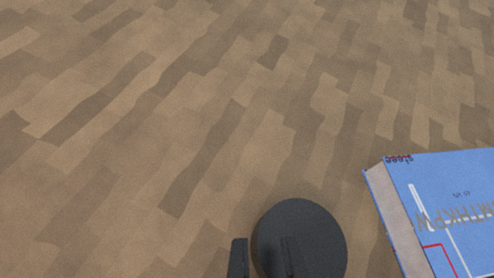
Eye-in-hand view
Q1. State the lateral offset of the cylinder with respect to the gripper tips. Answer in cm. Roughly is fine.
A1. 3 centimeters to the right

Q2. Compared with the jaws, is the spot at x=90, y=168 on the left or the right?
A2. Left

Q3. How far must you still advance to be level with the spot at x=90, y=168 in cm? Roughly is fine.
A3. Around 6 centimeters

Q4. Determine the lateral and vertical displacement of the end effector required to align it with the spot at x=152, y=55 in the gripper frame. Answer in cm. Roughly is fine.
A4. 9 centimeters to the left and 6 centimeters up

